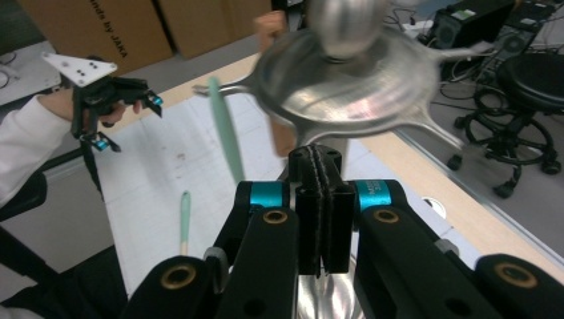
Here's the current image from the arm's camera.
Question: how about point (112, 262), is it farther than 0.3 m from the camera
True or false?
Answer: True

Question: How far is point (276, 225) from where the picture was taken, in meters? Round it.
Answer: Roughly 0.07 m

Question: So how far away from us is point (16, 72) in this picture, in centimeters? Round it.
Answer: Roughly 191 cm

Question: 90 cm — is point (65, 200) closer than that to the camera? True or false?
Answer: False

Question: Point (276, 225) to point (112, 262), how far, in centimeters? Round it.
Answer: Roughly 70 cm

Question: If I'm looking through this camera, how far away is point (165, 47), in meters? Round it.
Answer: Roughly 1.98 m

